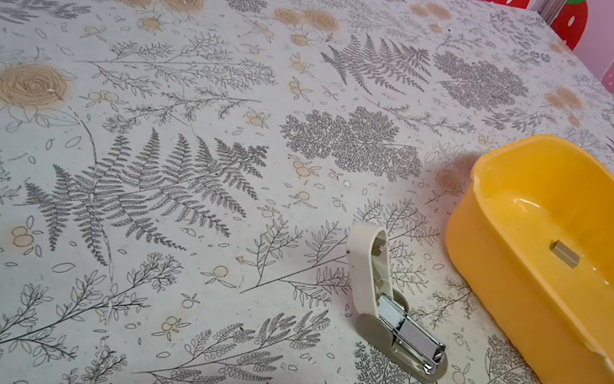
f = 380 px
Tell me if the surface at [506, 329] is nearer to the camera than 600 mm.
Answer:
yes
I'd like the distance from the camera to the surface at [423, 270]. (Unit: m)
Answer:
Maybe 0.282 m.
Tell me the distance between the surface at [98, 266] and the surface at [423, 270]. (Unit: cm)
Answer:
Around 21.5 cm.
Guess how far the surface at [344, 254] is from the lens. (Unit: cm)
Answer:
It's roughly 27.7 cm from the lens.
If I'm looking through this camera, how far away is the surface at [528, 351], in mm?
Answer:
About 237 mm.
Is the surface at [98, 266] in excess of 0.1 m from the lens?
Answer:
yes
